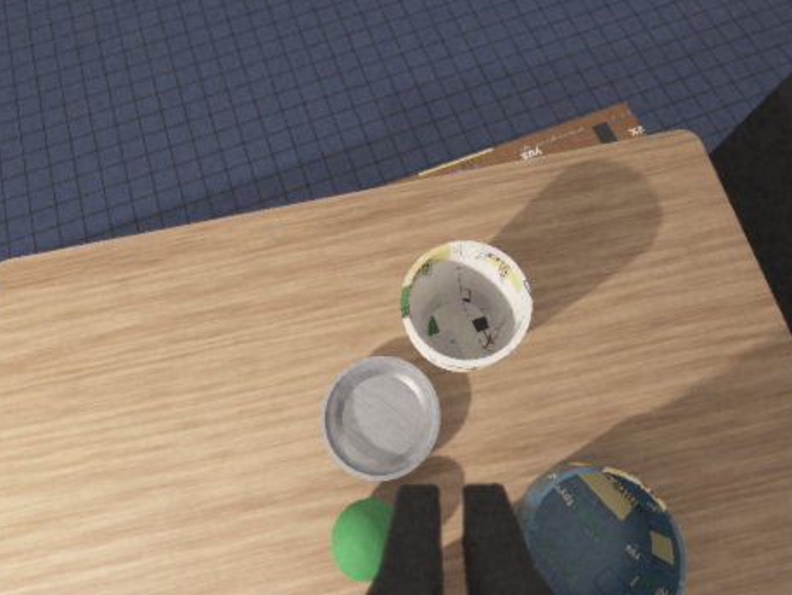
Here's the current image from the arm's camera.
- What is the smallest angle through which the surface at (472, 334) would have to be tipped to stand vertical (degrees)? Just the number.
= 90
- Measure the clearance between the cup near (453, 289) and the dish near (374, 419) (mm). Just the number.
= 10
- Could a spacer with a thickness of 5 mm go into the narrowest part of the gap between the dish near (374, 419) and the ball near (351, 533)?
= yes
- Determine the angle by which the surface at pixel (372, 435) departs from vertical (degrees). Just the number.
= 90
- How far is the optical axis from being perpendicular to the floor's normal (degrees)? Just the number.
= 73
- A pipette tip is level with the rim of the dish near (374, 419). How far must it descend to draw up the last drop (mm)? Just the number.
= 15
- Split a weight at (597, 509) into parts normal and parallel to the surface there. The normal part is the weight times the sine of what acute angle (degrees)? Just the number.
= 90
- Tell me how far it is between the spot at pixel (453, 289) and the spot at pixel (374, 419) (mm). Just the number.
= 103
